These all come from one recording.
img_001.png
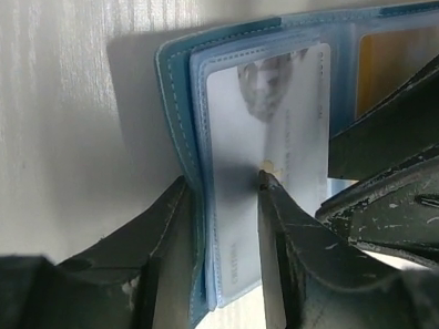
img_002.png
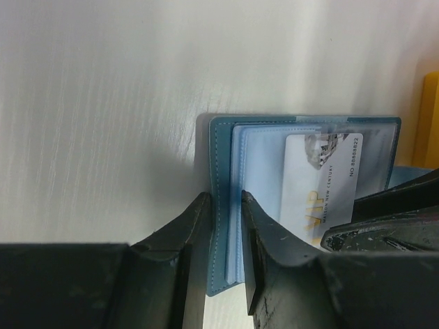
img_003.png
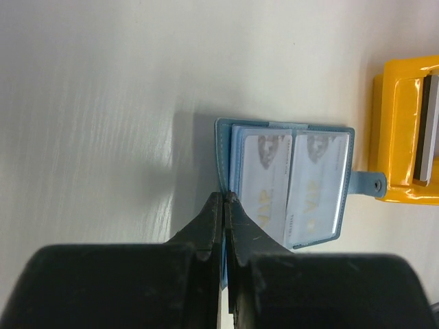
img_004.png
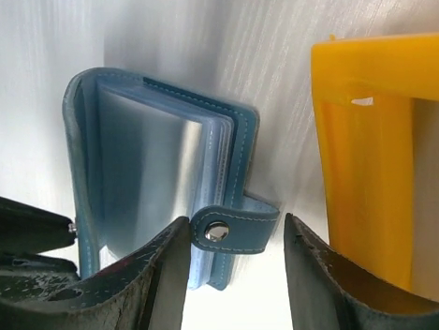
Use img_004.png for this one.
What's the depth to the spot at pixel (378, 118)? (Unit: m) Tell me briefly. 0.088 m or so.
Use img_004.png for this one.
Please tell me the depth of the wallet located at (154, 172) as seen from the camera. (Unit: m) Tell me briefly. The depth is 0.161 m.
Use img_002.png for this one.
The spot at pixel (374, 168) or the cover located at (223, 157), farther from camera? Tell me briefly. My answer is the spot at pixel (374, 168).
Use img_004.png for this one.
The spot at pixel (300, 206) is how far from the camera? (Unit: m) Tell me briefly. Around 0.158 m.
